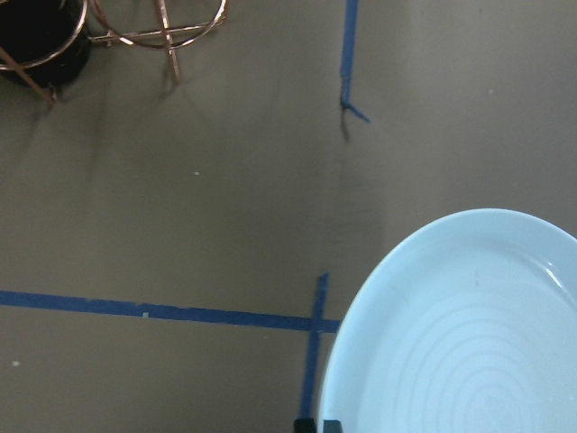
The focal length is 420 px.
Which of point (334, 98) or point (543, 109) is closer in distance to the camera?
point (334, 98)

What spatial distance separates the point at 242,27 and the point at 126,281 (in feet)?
0.714

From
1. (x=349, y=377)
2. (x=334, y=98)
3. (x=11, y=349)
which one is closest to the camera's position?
(x=349, y=377)

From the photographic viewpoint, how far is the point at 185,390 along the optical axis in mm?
300

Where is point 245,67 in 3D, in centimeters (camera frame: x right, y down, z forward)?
(-3.5, -12.1, 33.5)

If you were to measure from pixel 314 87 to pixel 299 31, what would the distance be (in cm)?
4.9

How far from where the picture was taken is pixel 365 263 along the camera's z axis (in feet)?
1.103

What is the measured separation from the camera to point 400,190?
348 mm

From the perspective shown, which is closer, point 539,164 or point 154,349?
point 154,349

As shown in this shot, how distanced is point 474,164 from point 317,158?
140 mm

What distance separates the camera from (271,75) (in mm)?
338

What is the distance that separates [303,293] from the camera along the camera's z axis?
32.4 cm

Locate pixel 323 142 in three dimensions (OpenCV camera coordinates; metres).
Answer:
(0.028, -0.062, 0.340)

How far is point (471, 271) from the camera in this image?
20.1 cm

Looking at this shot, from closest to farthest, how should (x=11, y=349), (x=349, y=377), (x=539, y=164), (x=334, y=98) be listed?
(x=349, y=377), (x=11, y=349), (x=334, y=98), (x=539, y=164)

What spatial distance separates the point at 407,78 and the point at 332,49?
0.230 feet

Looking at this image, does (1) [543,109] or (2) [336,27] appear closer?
(2) [336,27]

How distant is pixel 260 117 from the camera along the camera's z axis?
333 mm

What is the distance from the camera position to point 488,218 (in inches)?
7.63

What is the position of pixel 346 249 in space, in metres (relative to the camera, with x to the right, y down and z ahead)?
(0.046, 0.024, 0.334)

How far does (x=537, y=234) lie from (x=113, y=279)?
26.7cm

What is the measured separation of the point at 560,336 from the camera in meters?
0.210

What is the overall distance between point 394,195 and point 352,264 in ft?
0.224
